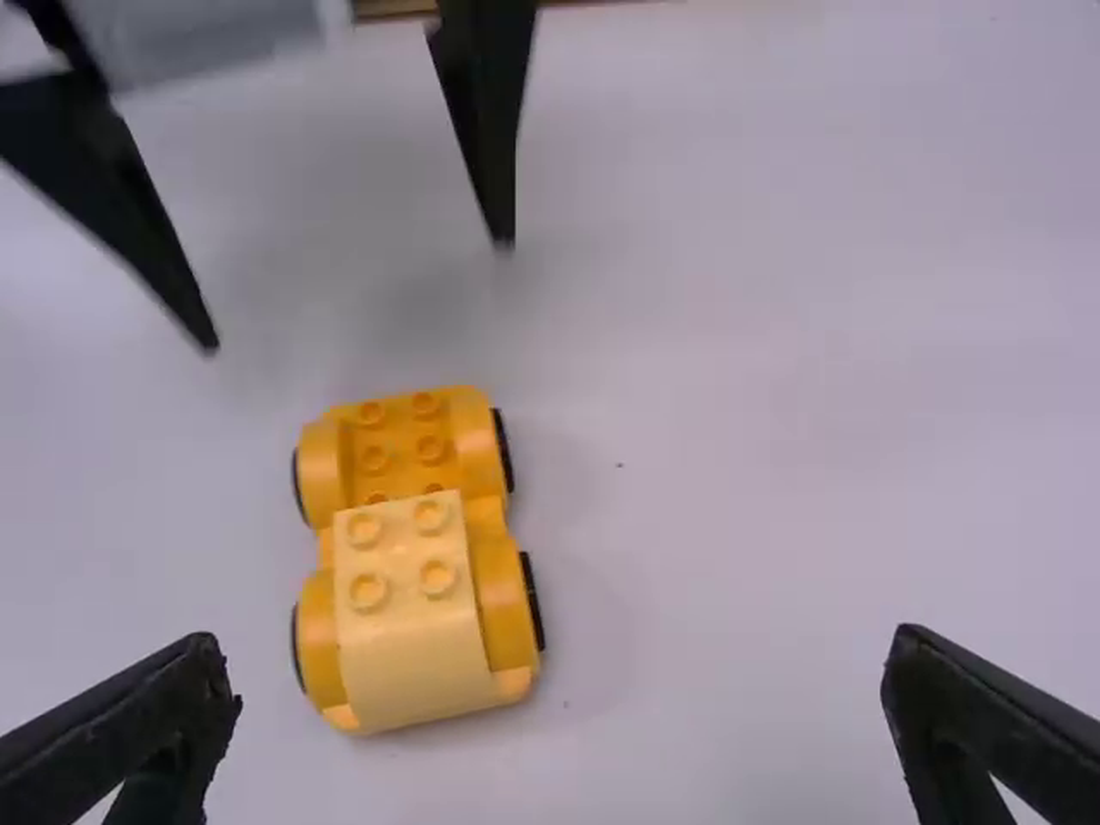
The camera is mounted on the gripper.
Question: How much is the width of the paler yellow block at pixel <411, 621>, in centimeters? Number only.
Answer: 5.2

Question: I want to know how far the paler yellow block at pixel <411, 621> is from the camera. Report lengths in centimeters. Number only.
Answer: 15.1

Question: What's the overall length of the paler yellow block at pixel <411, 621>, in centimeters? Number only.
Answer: 9.4

